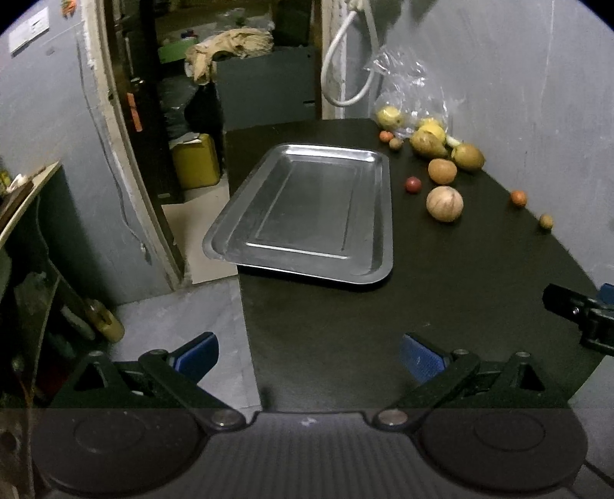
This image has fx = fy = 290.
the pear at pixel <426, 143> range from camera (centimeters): 45.1
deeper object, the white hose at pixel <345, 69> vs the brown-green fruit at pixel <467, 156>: white hose
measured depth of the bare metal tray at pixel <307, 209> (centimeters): 37.2
